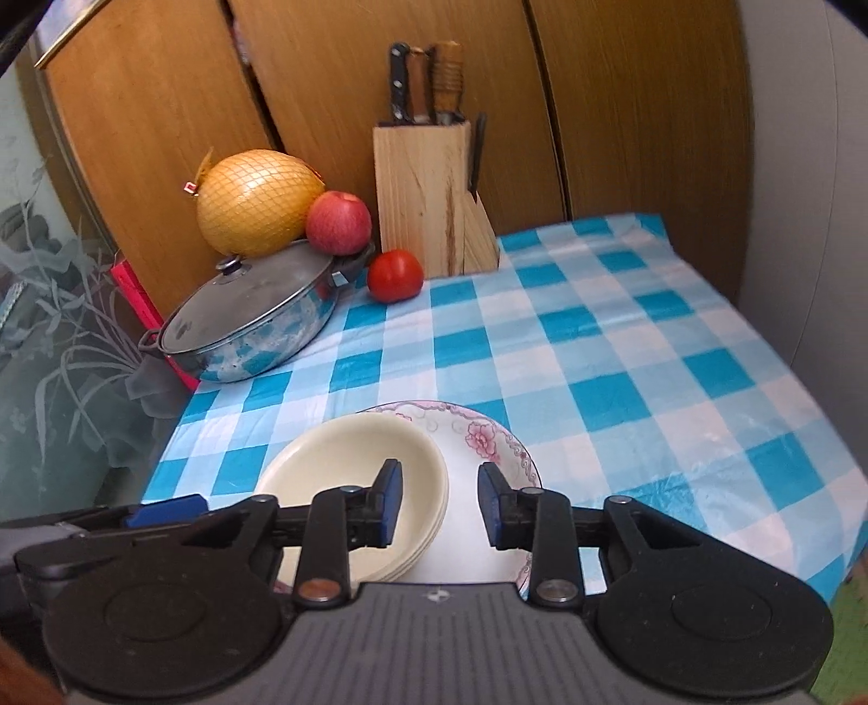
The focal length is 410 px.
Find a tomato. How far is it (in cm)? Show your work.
Location: (396, 275)
Edges: (367, 282), (422, 268)
Size in pixels = √((422 − 367)² + (282 − 268)²) = 57 px
Real size ≈ 6.9 cm
Distance = focal length × real size / size in pixels = 410 × 6.9 / 57 = 49.6 cm
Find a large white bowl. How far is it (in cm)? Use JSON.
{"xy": [345, 451], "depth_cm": 24.8}
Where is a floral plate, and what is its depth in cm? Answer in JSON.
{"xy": [468, 439], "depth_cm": 26.2}
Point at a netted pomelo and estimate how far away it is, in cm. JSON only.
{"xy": [254, 199], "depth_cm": 40.2}
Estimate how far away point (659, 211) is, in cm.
54.4
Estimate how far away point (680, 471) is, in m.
0.239
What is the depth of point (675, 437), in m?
0.260
